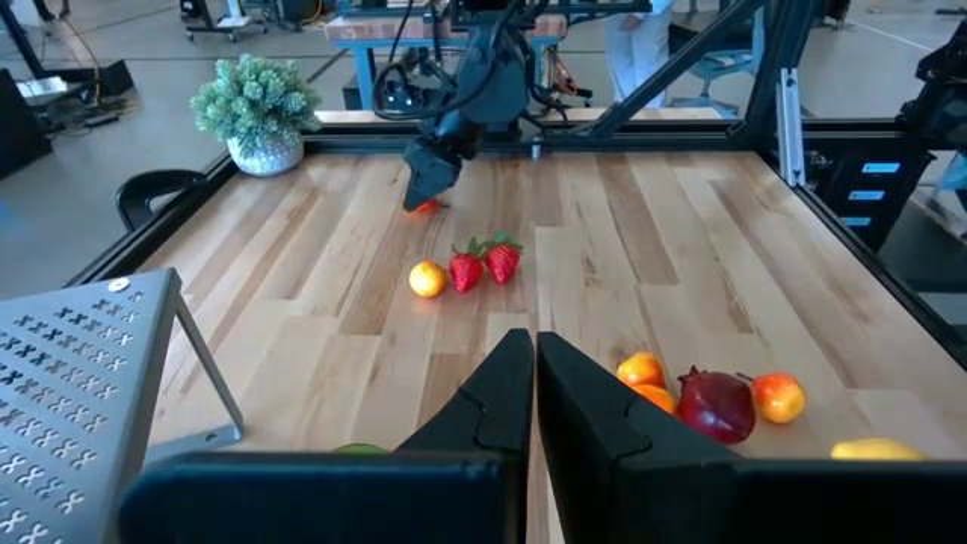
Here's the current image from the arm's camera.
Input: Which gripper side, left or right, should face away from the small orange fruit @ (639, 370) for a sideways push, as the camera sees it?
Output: left
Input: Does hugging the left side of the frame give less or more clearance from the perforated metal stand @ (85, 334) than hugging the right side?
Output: less
